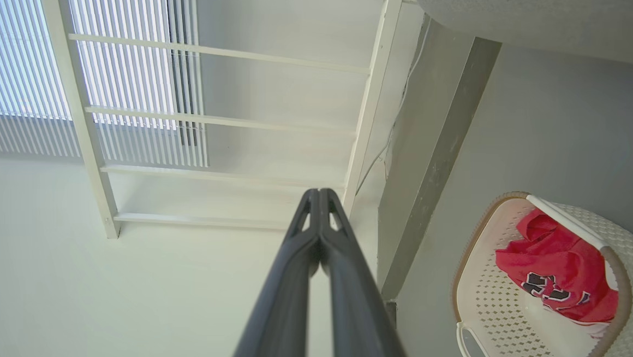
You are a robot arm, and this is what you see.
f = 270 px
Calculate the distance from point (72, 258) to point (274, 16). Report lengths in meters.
Roughly 1.098m.
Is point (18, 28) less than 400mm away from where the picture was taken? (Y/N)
N.
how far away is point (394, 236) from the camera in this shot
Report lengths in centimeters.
Roughly 94.1cm.
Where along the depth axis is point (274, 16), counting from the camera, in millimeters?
Roughly 865mm.
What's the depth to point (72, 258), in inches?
Roughly 35.8in.
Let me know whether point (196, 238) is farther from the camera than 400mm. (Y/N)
Y.
